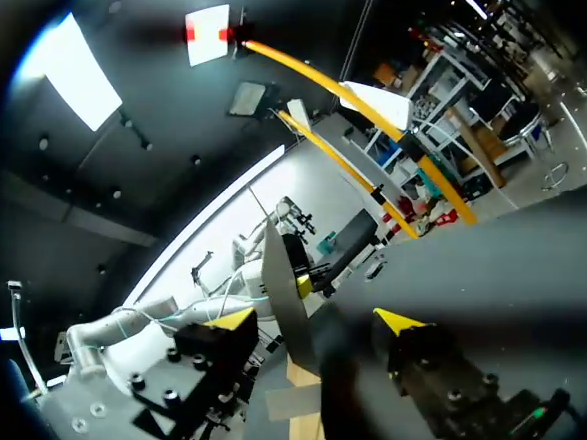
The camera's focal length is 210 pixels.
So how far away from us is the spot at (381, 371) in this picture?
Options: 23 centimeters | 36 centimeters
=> 23 centimeters
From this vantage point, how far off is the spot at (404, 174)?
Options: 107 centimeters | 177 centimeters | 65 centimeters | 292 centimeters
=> 292 centimeters
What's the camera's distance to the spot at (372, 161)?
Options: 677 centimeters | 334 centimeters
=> 334 centimeters
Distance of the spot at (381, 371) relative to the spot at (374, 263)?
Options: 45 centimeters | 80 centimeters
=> 45 centimeters
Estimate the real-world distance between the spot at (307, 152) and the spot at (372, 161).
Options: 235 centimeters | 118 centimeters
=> 118 centimeters
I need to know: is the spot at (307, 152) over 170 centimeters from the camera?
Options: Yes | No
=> Yes
